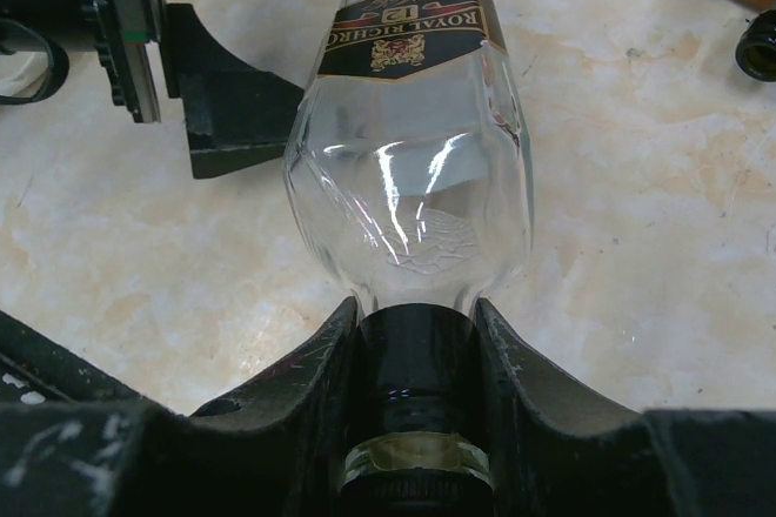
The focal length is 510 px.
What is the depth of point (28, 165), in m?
0.297
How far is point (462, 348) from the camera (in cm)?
11.9
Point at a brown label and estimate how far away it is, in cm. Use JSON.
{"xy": [412, 28], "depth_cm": 16.1}
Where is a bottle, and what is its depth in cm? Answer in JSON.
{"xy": [408, 173], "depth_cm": 12.6}
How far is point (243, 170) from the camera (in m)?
0.276
